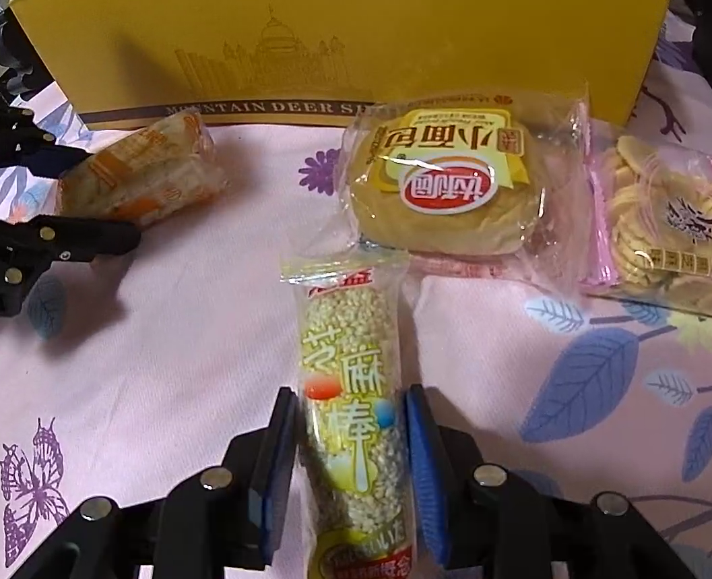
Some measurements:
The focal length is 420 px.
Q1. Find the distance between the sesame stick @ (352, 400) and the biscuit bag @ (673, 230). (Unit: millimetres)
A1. 126

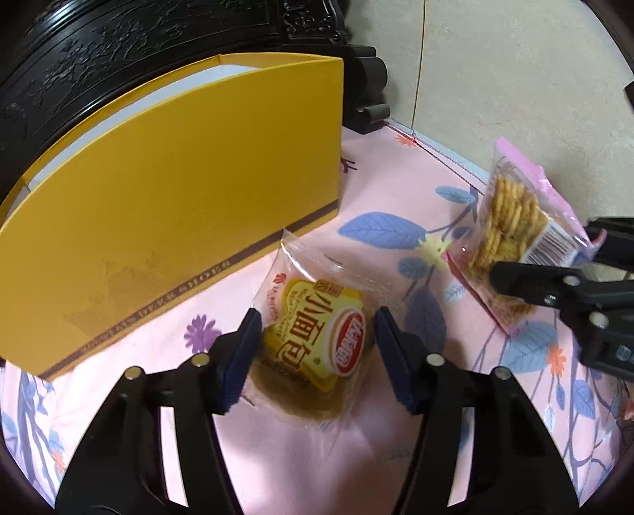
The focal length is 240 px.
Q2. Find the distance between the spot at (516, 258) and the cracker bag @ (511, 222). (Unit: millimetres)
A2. 20

